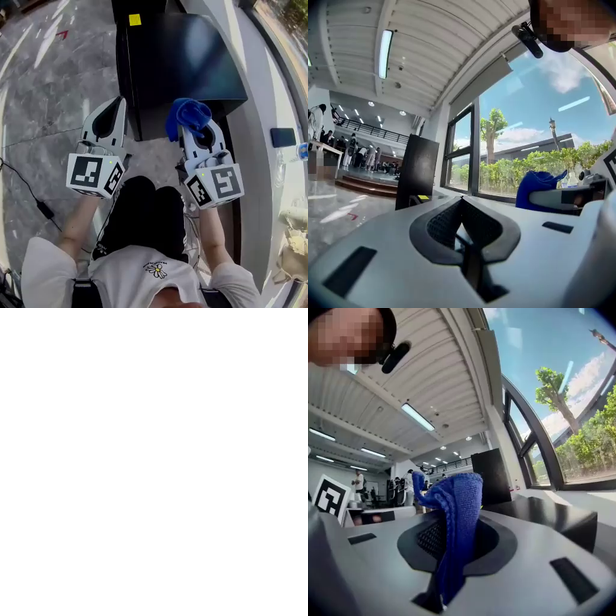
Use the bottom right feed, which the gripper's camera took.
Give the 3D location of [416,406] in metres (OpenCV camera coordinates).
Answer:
(-1.295, -1.588, 2.157)

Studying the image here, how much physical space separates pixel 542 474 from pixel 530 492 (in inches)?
12.62

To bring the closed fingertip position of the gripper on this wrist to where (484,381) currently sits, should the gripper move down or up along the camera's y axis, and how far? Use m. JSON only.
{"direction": "up", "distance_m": 1.832}

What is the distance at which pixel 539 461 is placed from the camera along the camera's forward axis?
111.3 cm

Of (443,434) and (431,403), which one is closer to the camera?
(431,403)

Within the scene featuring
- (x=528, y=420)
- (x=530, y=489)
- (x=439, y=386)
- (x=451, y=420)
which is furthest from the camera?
(x=451, y=420)

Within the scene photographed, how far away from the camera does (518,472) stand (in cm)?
160.9

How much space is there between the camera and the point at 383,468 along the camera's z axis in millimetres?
4732

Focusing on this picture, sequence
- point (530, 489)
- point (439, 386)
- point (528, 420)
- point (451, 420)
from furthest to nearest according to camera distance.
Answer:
point (451, 420), point (439, 386), point (530, 489), point (528, 420)

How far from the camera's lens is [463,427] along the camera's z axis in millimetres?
3523

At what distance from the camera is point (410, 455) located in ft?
14.655

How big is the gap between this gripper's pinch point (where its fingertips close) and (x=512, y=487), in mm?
1846

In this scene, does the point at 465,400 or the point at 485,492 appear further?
the point at 465,400

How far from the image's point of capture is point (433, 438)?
3821 mm

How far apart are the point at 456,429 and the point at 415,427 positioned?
1624 mm

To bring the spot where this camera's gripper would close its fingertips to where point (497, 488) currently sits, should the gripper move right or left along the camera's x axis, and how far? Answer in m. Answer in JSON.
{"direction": "right", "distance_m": 0.452}

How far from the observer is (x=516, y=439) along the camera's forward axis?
168.3 cm

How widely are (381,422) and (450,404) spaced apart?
93.90 inches

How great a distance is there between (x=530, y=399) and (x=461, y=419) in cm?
247.3

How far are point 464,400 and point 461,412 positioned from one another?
19.38 inches

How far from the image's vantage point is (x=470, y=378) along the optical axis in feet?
5.644

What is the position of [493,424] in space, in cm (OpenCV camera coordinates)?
(75.9, -93.0, 206.1)

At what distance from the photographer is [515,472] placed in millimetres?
1629

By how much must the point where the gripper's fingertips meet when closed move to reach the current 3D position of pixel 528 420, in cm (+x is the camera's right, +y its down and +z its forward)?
(77.8, -53.7, 76.4)

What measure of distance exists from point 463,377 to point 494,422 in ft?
4.295

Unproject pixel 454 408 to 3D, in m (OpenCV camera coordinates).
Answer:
(-0.205, -1.652, 2.565)

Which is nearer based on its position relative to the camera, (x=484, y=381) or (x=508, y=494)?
(x=508, y=494)
